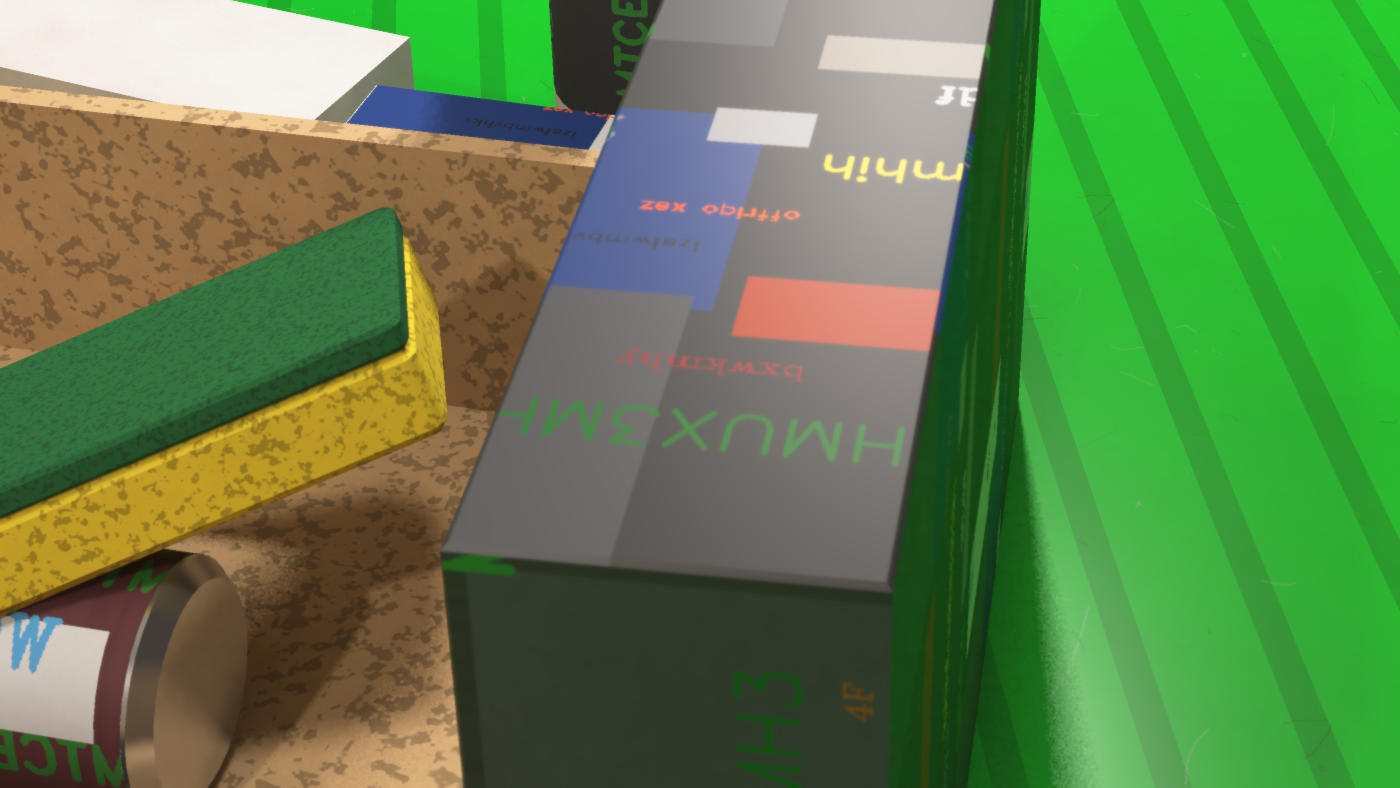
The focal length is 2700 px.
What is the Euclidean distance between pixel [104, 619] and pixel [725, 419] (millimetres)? 216 millimeters or so.
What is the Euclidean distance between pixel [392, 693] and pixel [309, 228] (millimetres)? 125 millimeters or so.
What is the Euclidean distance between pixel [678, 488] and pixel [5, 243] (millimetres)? 381 millimeters or so.
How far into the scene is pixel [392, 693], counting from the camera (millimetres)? The camera is 572 millimeters from pixel [392, 693].
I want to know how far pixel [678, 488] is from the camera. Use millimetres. It's about 325 millimeters away.
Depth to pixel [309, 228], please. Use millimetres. About 637 millimeters from the camera.
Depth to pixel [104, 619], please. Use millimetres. Somewhere near 514 millimeters.
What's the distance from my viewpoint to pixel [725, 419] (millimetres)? Depth: 336 millimeters.
